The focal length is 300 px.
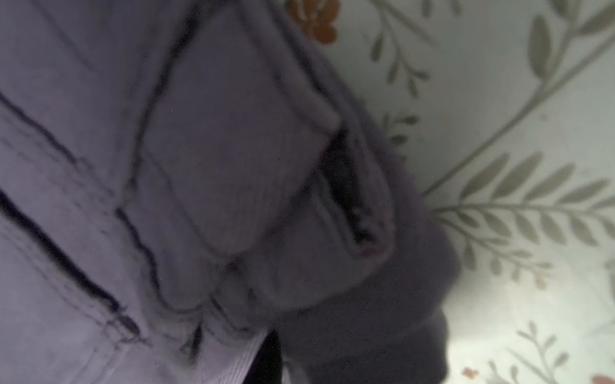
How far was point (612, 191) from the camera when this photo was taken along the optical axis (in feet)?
0.195

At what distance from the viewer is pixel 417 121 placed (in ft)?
0.216

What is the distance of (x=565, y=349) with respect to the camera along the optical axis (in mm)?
75

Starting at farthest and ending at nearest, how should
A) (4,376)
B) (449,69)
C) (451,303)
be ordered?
(4,376), (451,303), (449,69)

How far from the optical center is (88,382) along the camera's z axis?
4.15 inches

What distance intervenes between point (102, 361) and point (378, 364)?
86mm

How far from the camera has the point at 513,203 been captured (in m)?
0.066

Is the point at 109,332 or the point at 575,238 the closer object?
the point at 575,238

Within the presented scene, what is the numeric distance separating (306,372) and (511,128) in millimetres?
72

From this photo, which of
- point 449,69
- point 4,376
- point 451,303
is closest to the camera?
point 449,69

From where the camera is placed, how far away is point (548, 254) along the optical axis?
6.8cm

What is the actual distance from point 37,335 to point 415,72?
0.139 metres

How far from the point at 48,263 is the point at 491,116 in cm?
11.8

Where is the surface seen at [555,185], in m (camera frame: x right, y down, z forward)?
(0.053, -0.001, 0.062)

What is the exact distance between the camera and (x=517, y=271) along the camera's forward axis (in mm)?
72

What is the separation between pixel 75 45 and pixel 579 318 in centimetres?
12.5

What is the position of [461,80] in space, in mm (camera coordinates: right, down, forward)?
(32, -22, 60)

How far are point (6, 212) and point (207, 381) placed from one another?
0.072 meters

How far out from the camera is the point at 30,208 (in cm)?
8.0

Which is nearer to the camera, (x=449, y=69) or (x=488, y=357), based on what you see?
(x=449, y=69)

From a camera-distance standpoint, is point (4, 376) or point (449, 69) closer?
point (449, 69)

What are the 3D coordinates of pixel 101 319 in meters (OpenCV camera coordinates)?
(-0.060, 0.035, 0.090)

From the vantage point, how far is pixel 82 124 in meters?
0.064
